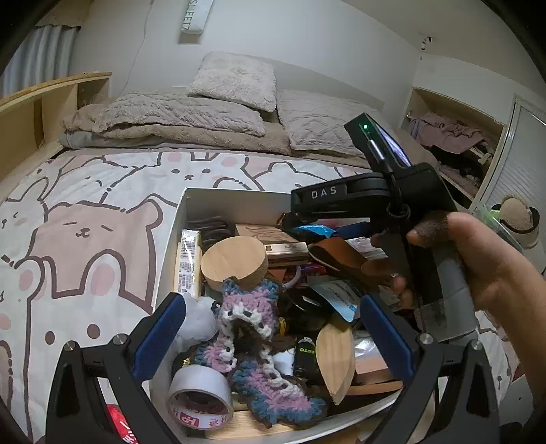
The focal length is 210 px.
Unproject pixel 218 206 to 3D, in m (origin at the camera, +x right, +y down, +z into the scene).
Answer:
(-0.068, -0.035, 0.264)

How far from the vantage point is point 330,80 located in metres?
0.96

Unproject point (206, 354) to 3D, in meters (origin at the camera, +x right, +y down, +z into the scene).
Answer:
(-0.048, 0.091, 0.134)

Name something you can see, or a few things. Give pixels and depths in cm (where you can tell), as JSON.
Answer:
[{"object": "round wooden block", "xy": [233, 261], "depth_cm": 19.6}, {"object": "wooden shelf", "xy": [30, 109]}, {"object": "blanket", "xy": [191, 116], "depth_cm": 62.3}, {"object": "tape roll", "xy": [199, 398], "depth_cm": 11.5}, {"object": "plush toy", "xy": [517, 215]}, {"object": "white box", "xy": [177, 218], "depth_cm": 20.2}]

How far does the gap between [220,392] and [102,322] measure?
20.0 cm

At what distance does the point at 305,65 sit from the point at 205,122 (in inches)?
28.76

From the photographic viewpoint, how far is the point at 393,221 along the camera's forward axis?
0.12m

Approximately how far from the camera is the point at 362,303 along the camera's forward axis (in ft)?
0.33

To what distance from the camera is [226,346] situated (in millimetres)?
132

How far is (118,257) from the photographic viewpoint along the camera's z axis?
0.876ft

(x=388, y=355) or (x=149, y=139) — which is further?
(x=149, y=139)

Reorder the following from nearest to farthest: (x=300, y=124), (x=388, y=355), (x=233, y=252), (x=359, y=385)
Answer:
(x=388, y=355) → (x=359, y=385) → (x=233, y=252) → (x=300, y=124)

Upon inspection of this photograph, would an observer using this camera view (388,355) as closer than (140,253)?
Yes

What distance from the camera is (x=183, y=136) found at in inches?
24.59

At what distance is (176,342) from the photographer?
130 millimetres

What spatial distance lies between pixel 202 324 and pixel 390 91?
5.415ft

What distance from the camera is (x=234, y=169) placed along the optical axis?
55.8cm

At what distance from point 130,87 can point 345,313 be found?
1311 millimetres
